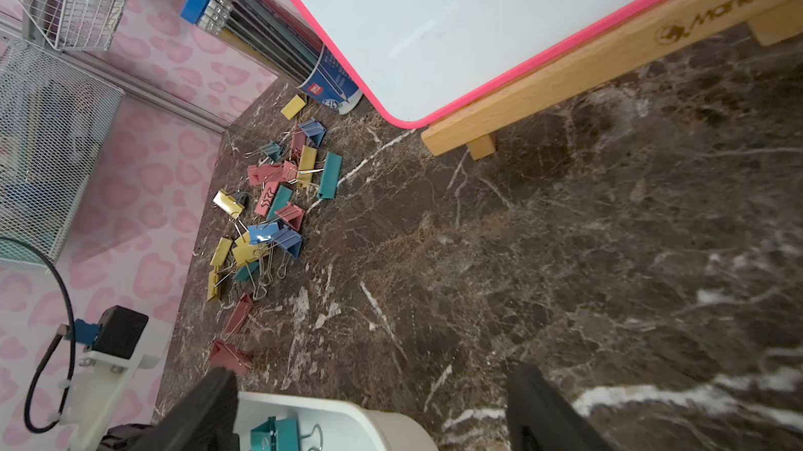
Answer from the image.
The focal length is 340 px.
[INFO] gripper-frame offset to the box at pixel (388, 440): Right by 0.012m, down by 0.111m, forward by 0.049m
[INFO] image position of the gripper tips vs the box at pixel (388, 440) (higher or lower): Higher
